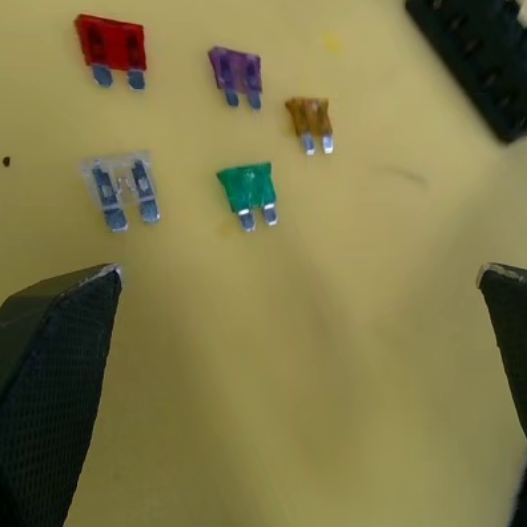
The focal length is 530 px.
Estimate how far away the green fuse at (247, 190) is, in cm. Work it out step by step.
Physical size ≈ 1.9 cm
Edge pixels: (243, 165), (254, 228)
Size in pixels = sqrt((254 - 243)^2 + (228 - 165)^2) = 64 px
Distance from the camera = focal length * physical size / size in pixels = 530 * 1.9 / 64 = 15.7 cm
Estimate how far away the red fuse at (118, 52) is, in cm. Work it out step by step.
Physical size ≈ 1.8 cm
Edge pixels: (83, 49), (145, 55)
Size in pixels = sqrt((145 - 83)^2 + (55 - 49)^2) = 62 px
Distance from the camera = focal length * physical size / size in pixels = 530 * 1.8 / 62 = 15.4 cm
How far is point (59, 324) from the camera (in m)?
0.073
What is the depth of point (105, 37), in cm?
14.5
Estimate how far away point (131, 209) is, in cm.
13.5
